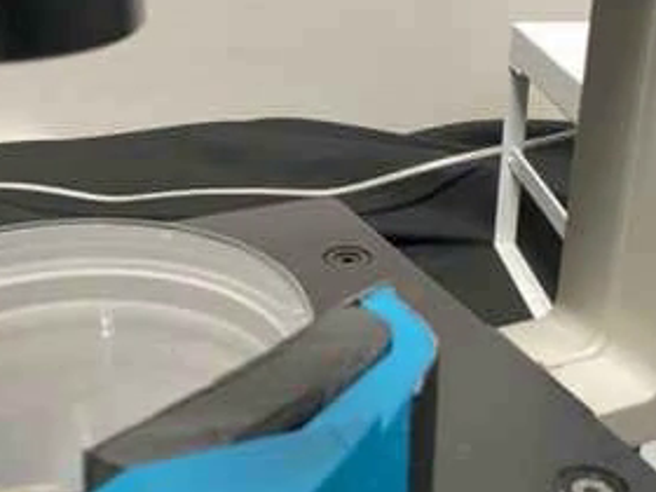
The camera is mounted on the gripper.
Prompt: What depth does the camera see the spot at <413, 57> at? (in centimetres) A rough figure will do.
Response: ~82 centimetres.

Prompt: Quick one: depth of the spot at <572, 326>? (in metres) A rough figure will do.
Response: ~0.26 metres.

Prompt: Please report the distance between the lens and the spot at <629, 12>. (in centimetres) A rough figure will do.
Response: ~21 centimetres.

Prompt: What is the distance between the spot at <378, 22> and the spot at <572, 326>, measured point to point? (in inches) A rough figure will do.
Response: ~23 inches.

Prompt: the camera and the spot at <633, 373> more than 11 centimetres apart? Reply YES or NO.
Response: YES.

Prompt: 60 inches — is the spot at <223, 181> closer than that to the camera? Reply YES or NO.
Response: YES.

